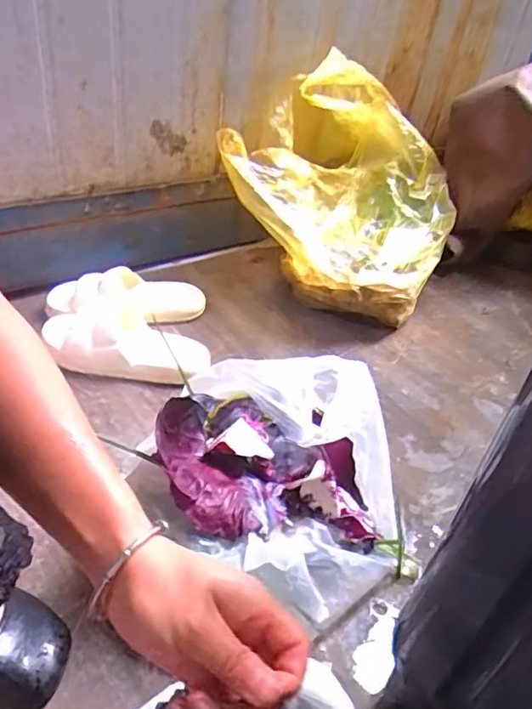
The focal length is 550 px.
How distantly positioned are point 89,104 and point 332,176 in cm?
44.8

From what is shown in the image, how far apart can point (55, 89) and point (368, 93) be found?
515mm

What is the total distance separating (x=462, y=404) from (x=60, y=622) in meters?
0.584

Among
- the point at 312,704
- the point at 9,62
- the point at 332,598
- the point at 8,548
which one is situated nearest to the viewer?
the point at 8,548

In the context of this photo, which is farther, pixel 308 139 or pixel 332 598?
pixel 308 139

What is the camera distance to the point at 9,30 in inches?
26.26

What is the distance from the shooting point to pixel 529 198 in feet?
3.289

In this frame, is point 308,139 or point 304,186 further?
point 308,139

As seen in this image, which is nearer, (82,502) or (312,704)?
(82,502)

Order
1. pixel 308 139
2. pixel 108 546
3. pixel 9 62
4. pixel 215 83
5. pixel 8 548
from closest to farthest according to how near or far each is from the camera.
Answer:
pixel 8 548 < pixel 108 546 < pixel 9 62 < pixel 215 83 < pixel 308 139

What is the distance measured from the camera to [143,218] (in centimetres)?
91.9

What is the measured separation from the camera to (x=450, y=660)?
34.1 cm

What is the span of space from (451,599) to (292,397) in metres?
0.286

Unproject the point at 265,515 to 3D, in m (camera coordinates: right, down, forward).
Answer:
(0.000, 0.154, 0.526)

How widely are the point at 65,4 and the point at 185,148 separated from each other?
0.261m

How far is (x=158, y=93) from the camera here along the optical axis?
80.0 centimetres

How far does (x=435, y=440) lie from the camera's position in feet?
2.421

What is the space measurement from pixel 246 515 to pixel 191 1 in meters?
0.693

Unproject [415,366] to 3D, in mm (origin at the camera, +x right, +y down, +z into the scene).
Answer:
(237, 19, 871)

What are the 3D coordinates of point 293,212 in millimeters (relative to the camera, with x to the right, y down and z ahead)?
(46, -237, 917)

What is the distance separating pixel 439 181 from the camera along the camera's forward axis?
1.069m

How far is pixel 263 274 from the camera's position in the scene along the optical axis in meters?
1.023

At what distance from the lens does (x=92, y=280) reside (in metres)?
0.851
